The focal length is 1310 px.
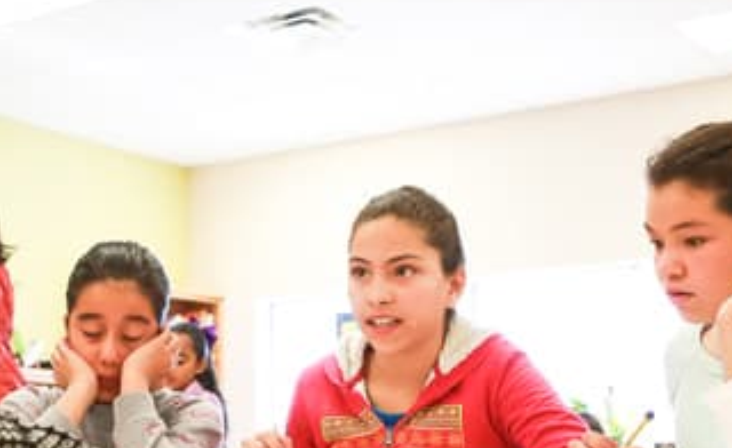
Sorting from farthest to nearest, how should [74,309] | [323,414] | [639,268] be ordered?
[639,268] > [74,309] > [323,414]

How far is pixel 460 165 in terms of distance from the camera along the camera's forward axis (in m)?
7.41

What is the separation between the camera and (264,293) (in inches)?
314

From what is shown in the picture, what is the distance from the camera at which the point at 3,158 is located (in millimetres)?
6980

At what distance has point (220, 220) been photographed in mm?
8253

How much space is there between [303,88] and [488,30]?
1.17 metres

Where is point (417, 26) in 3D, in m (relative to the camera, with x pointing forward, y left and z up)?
(5.80, -0.22, 0.87)

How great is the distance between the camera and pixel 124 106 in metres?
6.89

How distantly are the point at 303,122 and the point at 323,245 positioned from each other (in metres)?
0.84

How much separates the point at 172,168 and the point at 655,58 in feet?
10.8

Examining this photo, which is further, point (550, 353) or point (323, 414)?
point (550, 353)

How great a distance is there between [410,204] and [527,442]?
0.48 m

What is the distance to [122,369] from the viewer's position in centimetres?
216

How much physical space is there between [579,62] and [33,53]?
2595 millimetres

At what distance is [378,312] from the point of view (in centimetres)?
196

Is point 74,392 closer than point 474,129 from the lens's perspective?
Yes

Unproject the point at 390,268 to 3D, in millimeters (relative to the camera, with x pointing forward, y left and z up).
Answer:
(2003, -36, -68)

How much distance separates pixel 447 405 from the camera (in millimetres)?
1842

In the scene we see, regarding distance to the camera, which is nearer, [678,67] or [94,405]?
[94,405]

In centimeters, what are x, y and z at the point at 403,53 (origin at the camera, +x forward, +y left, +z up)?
(617, -17, 79)

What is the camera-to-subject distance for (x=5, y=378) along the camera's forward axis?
140 inches

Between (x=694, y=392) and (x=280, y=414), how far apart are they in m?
6.36

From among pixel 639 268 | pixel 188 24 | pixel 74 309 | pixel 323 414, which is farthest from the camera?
pixel 639 268
